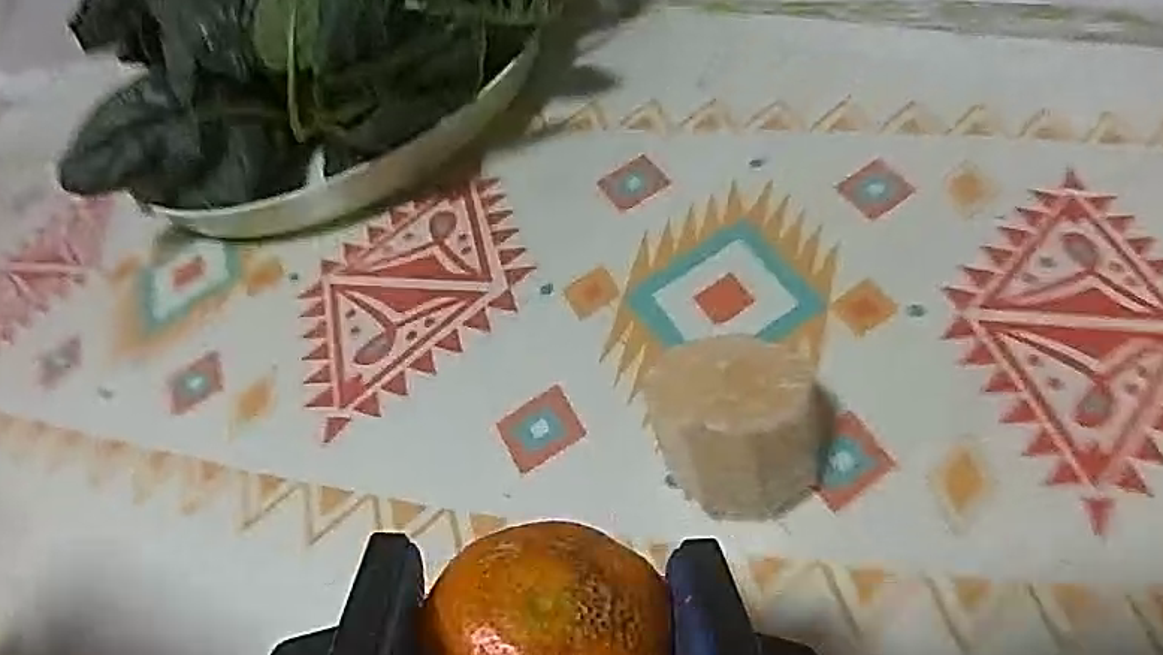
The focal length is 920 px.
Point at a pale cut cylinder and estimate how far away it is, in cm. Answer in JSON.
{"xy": [737, 425], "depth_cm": 17.2}
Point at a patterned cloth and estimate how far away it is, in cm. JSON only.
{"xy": [401, 325], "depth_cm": 25.7}
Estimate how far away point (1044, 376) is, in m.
0.187
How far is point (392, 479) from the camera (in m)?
0.220
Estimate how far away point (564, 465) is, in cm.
21.0
